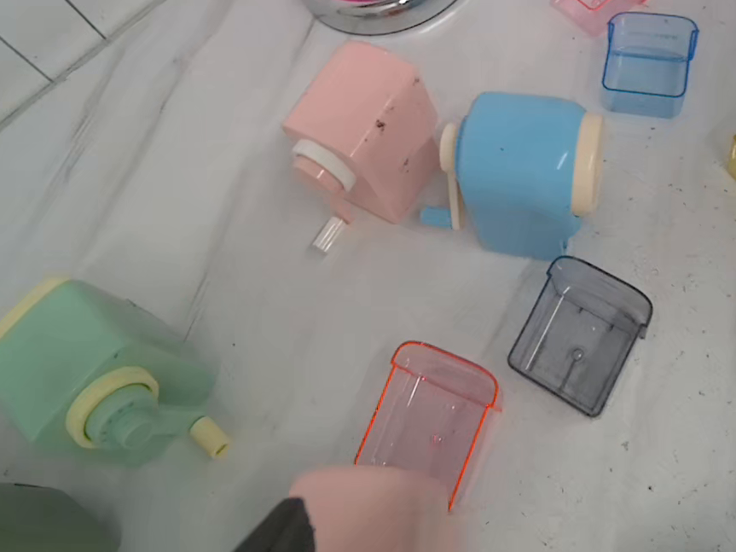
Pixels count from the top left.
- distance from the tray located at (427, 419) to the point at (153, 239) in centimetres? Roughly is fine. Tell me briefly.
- Straight line: 21 cm.
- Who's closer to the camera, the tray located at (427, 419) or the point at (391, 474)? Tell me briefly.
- The point at (391, 474), I think.
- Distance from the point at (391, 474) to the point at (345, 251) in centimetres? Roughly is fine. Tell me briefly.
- Looks like 15 cm.
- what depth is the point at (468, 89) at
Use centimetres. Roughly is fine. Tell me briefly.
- 37 cm from the camera.
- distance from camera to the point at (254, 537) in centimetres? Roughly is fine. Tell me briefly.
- Approximately 9 cm.
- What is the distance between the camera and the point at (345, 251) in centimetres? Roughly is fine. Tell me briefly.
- Approximately 35 cm.
